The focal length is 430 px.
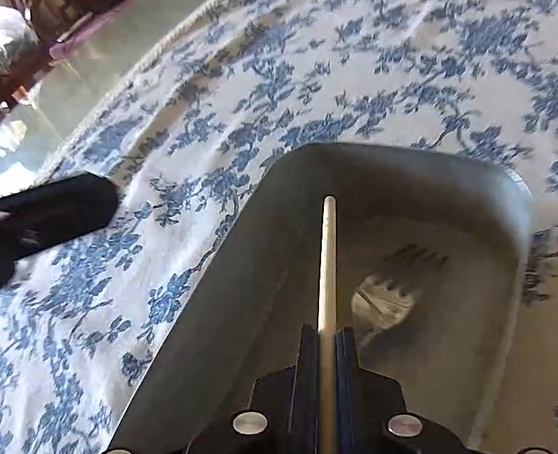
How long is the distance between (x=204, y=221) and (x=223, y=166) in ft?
0.167

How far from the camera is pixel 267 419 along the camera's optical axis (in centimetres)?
8.0

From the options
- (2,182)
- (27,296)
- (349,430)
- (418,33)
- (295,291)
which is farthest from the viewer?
(2,182)

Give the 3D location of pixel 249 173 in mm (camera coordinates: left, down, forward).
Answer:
(21, -37, 294)

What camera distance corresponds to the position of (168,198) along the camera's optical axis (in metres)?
0.309

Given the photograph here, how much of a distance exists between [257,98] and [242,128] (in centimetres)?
4.1

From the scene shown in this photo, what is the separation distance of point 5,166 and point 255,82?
394mm

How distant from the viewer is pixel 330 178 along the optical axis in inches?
8.42

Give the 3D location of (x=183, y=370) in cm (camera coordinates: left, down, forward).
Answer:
(4.1, 6.0, 16.9)

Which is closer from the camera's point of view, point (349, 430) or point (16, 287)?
point (349, 430)

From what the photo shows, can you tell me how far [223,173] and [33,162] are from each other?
32.1cm

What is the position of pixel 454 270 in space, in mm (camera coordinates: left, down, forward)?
(-84, 21, 192)

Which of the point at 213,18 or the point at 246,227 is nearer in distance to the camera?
the point at 246,227

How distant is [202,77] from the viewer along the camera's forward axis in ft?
1.353

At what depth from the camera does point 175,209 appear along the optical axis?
30.0 cm

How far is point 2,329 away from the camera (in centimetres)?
29.5

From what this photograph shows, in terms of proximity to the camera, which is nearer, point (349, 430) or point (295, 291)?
point (349, 430)

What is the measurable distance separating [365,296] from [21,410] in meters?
0.246

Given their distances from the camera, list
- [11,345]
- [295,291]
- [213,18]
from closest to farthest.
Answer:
[295,291] → [11,345] → [213,18]

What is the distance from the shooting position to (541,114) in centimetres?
23.6

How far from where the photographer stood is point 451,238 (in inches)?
7.86

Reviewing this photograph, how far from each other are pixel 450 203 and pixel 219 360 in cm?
12.9

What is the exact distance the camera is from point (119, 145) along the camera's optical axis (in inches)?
15.57
